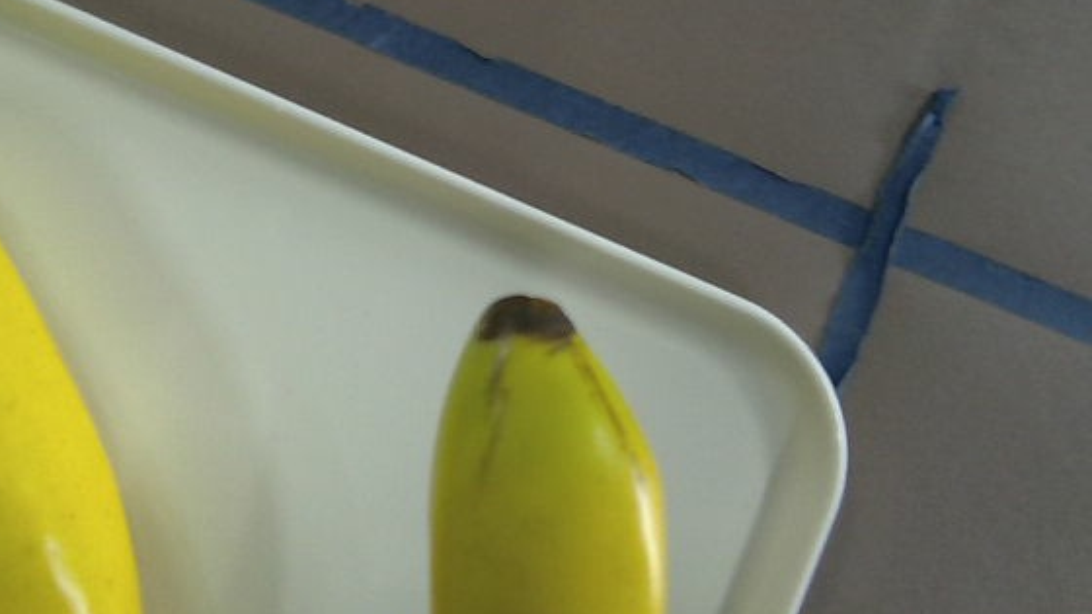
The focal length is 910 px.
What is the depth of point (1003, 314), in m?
0.21
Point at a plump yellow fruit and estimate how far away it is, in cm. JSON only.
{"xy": [548, 558], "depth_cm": 11.4}
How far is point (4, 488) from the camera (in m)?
0.18
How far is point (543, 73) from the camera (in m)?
0.21
